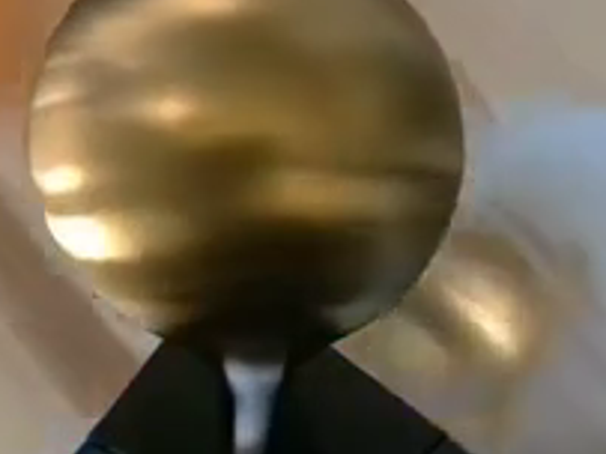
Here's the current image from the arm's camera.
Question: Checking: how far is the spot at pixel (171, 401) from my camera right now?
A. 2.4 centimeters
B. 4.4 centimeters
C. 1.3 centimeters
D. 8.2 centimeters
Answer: D

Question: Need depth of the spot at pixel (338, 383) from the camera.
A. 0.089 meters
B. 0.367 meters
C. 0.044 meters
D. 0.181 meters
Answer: A

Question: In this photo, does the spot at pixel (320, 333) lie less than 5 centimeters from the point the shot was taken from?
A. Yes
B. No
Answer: B

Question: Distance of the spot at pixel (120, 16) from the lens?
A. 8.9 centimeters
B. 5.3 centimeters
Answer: A

